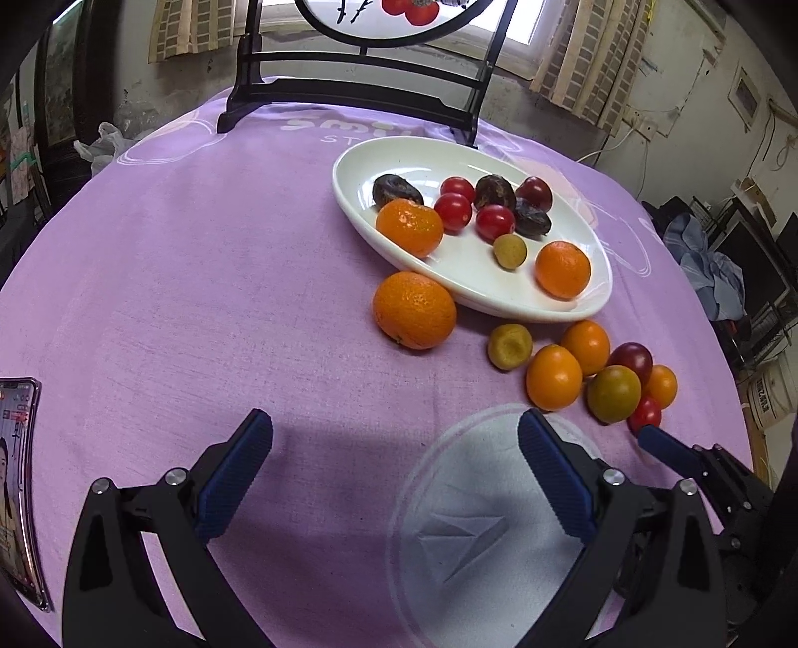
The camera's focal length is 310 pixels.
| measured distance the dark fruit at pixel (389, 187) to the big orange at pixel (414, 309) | 5 inches. |
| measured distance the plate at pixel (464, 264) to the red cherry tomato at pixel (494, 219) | 2 inches. |
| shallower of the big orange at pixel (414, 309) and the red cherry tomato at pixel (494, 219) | The big orange. |
